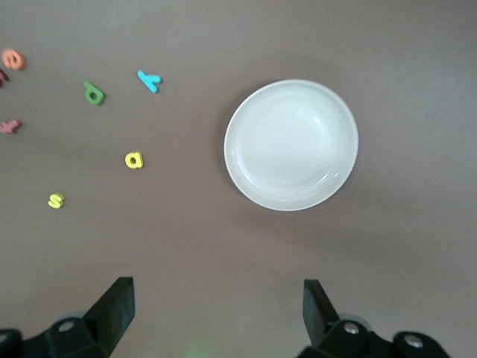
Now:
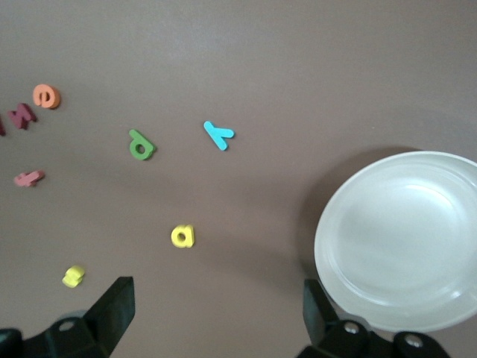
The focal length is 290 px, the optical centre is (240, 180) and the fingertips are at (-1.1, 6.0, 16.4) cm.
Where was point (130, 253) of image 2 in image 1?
[96, 178]
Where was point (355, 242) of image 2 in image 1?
[255, 152]
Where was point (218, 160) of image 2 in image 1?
[152, 100]
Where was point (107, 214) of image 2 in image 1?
[75, 149]
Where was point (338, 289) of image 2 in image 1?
[248, 187]
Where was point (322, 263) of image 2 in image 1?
[233, 169]
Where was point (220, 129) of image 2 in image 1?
[150, 76]
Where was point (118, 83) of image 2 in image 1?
[68, 45]
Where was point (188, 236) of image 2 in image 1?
[138, 159]
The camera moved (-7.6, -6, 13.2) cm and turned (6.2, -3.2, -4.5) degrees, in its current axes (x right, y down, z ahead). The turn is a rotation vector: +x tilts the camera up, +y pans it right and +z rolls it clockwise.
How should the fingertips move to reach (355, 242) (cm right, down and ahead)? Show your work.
In image 1: (255, 152)
Lens distortion: small
Without the rotation = (255, 152) rotated by (-6.2, 3.2, 4.5) degrees = (272, 185)
Parallax in x = 272 - 355 = -83 px
Pixels from centre = 272 - 240 = 32 px
Depth = (focal length × move right - pixels from centre × move ahead) / parallax = (290 × (-7.6) - 32 × 13.2) / (-83) = (-2204 - 422.4) / (-83) = -2626.4 / (-83) = 31.6 cm
Right of the camera ≈ 12.6 cm
Down from the camera ≈ 6.9 cm
Offset = (right, down, depth) - fingertips = (12.6, 6.9, 31.6) - (-1.1, 6.0, 16.4) = (13.7, 0.9, 15.2) cm
Between the fingers? no
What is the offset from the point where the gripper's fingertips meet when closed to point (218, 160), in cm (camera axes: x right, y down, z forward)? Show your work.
In image 1: (152, 100)
Lens distortion: small
Without the rotation = (152, 100) rotated by (-6.2, 3.2, 4.5) degrees = (176, 128)
Parallax in x = 176 - 218 = -42 px
Pixels from centre = 176 - 240 = -64 px
Depth = (focal length × move right - pixels from centre × move ahead) / parallax = (290 × (-7.6) - (-64) × 13.2) / (-42) = (-2204 - (-844.8)) / (-42) = -1359.2 / (-42) = 32.4 cm
Right of the camera = (x - centre x) × depth / focal length = (218 - 240) × 32.4 / 290 = -2.5 cm
Down from the camera = (y - centre y) × depth / focal length = (160 - 180) × 32.4 / 290 = -2.2 cm
Offset = (right, down, depth) - fingertips = (-2.5, -2.2, 32.4) - (-1.1, 6.0, 16.4) = (-1.4, -8.2, 16.0) cm
Between the fingers? no
